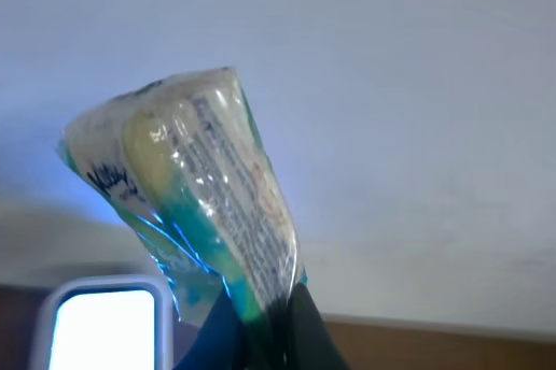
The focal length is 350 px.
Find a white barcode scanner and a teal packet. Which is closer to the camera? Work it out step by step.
White barcode scanner: at (105, 323), depth ≈ 25.6 cm
Teal packet: at (164, 148), depth ≈ 6.6 cm
Compare the depths: 6.6 < 25.6
Closer to the camera: teal packet
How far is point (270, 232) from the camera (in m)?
0.082
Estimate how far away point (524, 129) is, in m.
0.219
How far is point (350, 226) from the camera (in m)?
0.284
